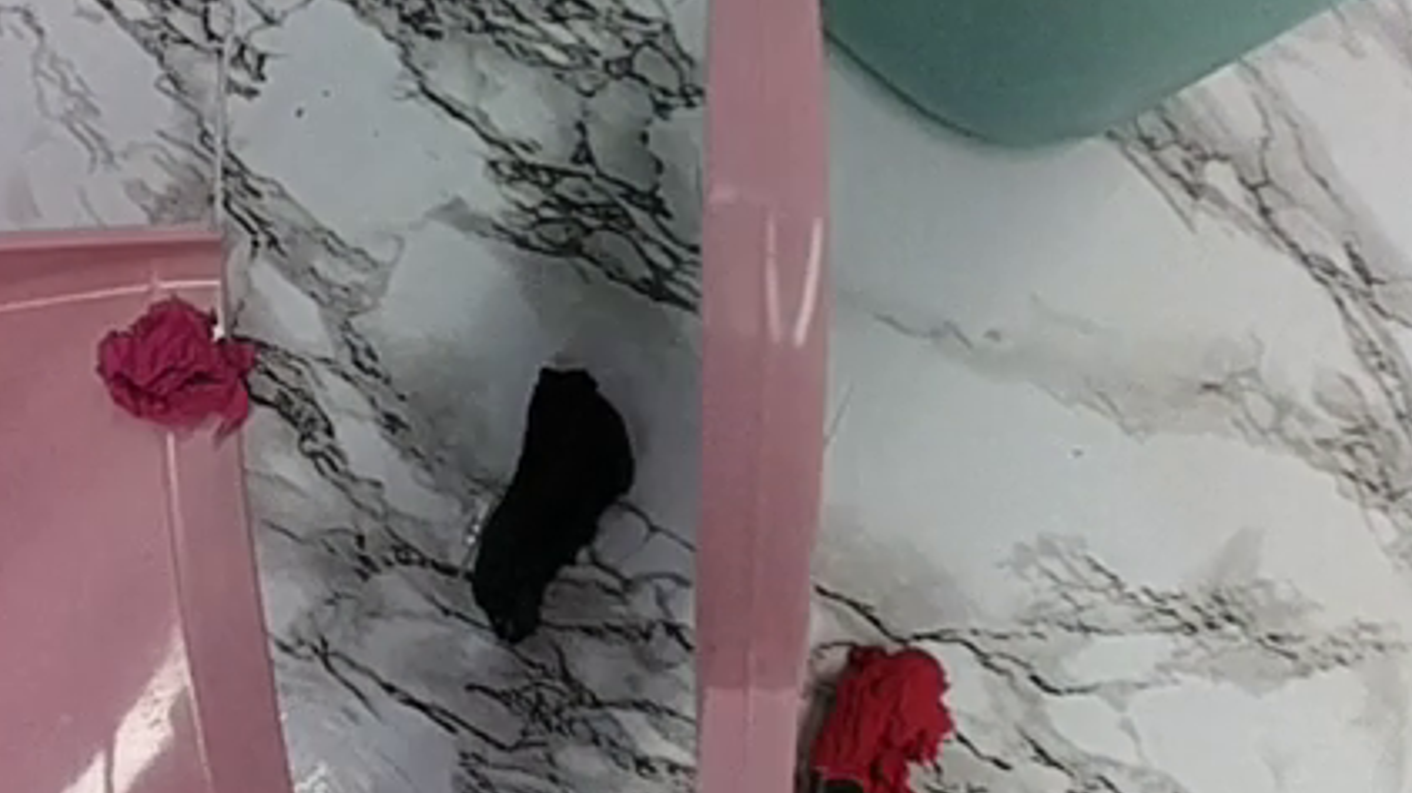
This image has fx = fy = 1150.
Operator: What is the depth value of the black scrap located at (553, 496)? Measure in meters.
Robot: about 0.223 m
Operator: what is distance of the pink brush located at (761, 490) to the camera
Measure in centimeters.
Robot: about 8.6 cm
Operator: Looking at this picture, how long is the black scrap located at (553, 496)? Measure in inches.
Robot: about 2.1 in
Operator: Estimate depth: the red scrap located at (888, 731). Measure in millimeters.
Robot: about 219 mm
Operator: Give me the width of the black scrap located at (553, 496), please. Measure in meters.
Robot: about 0.020 m
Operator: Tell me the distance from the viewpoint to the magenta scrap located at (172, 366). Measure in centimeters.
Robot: about 21.2 cm
